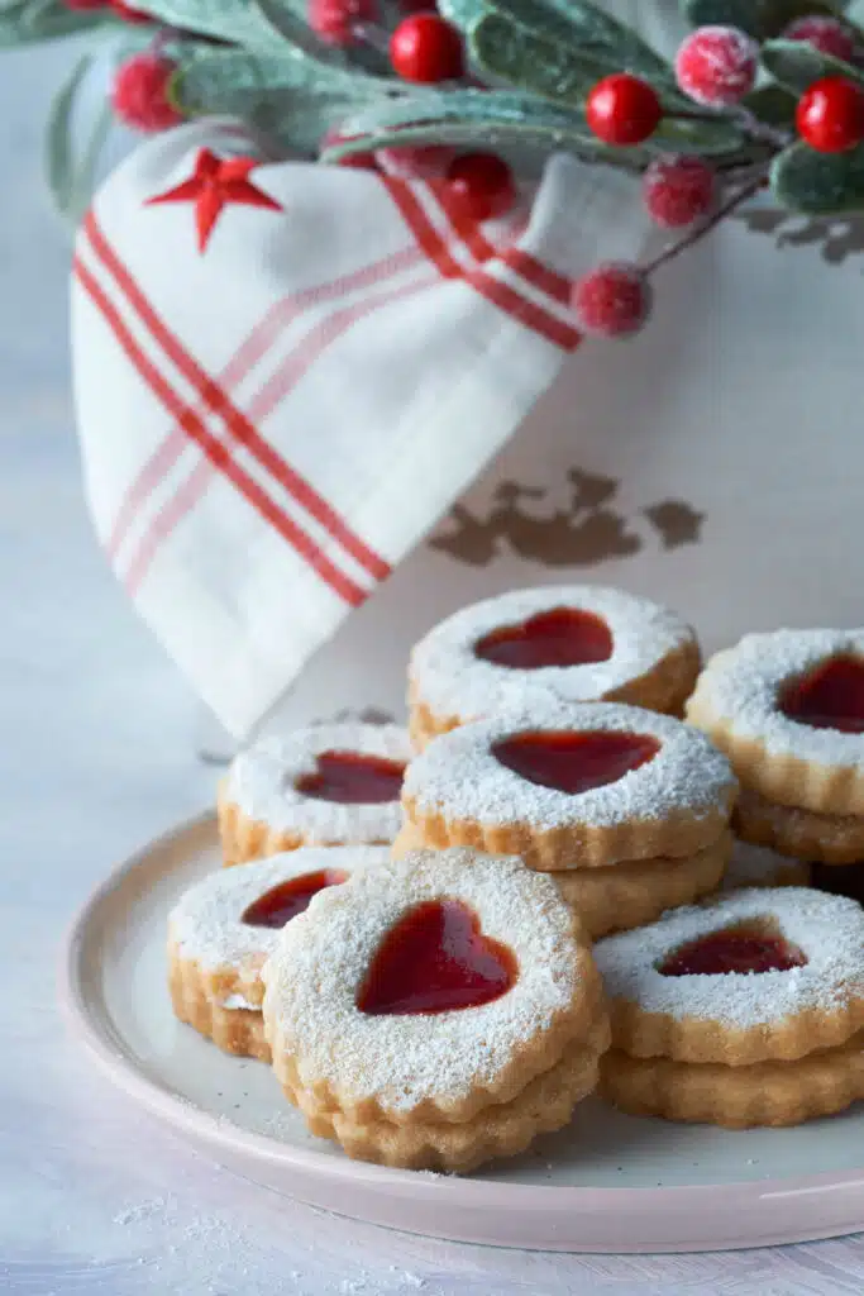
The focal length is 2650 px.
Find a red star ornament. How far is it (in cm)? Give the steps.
Location: (216, 191)
Opposite edges: (148, 206), (253, 184)
Apparent size = √((253 − 148)² + (206 − 184)²) = 107 px
True size ≈ 2.2 cm
Distance from the camera = focal length × true size ÷ apparent size = 2650 × 2.2 ÷ 107 = 54.5 cm
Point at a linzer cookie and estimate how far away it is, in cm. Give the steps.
Location: (437, 1011)
Opposite edges: (266, 1032), (600, 987)
Apparent size = √((600 − 266)² + (1032 − 987)²) = 337 px
True size ≈ 5.2 cm
Distance from the camera = focal length × true size ÷ apparent size = 2650 × 5.2 ÷ 337 = 40.9 cm
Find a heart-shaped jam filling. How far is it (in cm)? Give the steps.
Location: (576, 757)
Opposite edges: (496, 760), (655, 754)
Apparent size = √((655 − 496)² + (760 − 754)²) = 159 px
True size ≈ 2.8 cm
Distance from the camera = focal length × true size ÷ apparent size = 2650 × 2.8 ÷ 159 = 46.7 cm
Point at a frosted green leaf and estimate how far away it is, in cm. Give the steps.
Location: (488, 141)
Opposite edges: (328, 148), (647, 156)
Apparent size = √((647 − 328)² + (156 − 148)²) = 319 px
True size ≈ 6.3 cm
Distance from the camera = focal length × true size ÷ apparent size = 2650 × 6.3 ÷ 319 = 52.3 cm
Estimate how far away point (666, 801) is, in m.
0.440
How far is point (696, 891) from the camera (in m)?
0.448
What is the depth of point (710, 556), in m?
0.559
